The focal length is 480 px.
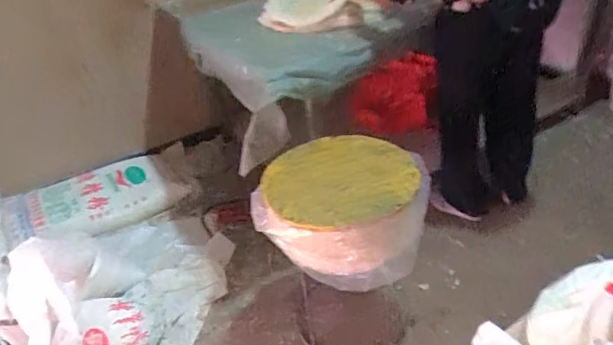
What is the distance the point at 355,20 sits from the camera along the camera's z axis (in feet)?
4.683

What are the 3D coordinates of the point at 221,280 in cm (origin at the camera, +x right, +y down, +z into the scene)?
(-31.5, 39.8, 175.5)

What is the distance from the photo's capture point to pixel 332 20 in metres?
1.410

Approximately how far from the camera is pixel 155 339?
1516mm

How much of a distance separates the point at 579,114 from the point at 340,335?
1.585 meters

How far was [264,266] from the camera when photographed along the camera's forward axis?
1794 mm

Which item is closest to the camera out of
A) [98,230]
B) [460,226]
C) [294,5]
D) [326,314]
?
[294,5]

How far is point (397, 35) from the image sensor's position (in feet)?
4.564

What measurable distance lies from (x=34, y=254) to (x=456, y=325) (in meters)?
1.292

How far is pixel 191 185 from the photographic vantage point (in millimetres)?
2144

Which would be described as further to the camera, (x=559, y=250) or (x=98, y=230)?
(x=98, y=230)

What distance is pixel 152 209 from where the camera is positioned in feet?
6.856

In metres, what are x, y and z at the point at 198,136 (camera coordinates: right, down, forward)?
(-0.607, -0.204, 2.679)

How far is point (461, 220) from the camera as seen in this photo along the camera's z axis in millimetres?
1811

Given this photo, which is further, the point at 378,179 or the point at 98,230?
the point at 98,230

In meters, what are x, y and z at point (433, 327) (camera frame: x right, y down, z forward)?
(0.405, 0.494, 1.514)

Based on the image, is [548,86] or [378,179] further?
[548,86]

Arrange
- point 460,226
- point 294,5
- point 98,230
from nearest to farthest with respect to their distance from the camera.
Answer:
point 294,5 < point 460,226 < point 98,230

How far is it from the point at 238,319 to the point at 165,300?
27.9cm

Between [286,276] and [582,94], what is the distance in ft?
5.278

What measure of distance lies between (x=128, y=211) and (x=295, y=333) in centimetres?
96.9

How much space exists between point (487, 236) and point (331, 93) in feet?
2.712

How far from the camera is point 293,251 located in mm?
1201
